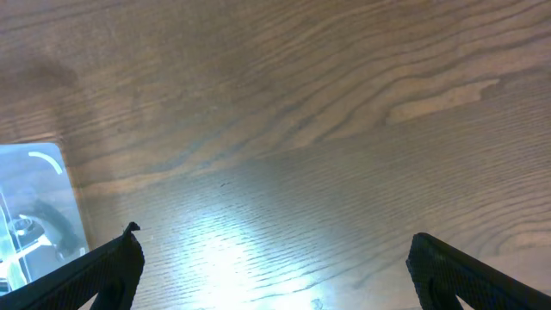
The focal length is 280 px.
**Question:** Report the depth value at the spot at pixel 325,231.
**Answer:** Estimated at 31.5 cm.

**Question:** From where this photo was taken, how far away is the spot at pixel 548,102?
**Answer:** That's 28.8 cm.

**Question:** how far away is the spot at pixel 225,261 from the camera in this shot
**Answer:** Roughly 32.4 cm from the viewpoint.

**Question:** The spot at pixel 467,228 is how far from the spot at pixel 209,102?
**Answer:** About 31.8 cm.

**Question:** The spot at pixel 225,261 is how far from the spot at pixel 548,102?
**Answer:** 38.6 cm

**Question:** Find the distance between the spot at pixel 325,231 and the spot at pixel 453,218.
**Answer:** Around 14.4 cm.

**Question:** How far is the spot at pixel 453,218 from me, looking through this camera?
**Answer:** Approximately 31.0 cm.

